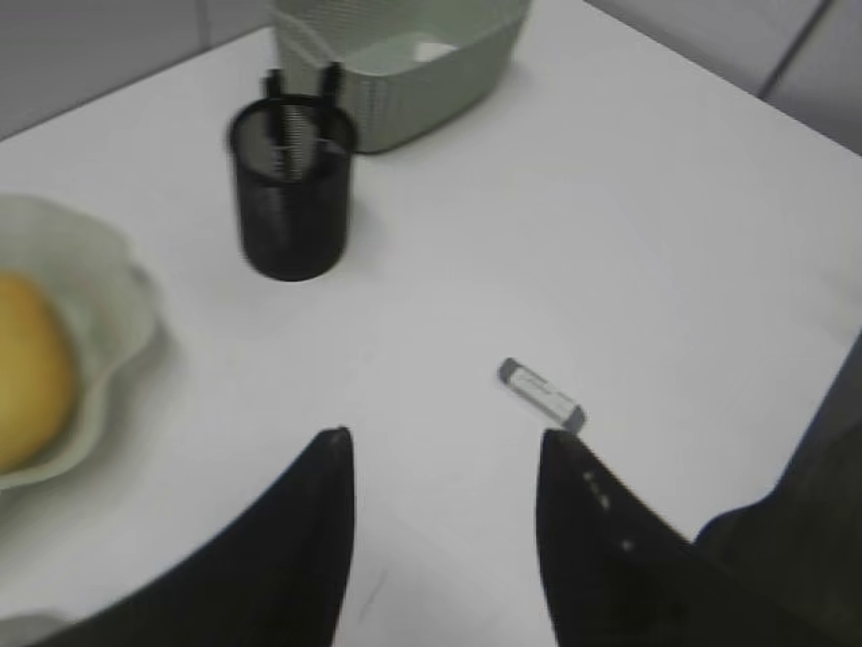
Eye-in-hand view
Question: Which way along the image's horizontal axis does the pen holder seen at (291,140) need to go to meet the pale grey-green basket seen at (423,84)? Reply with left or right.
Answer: right

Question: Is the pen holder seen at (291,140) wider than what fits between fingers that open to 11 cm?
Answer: no

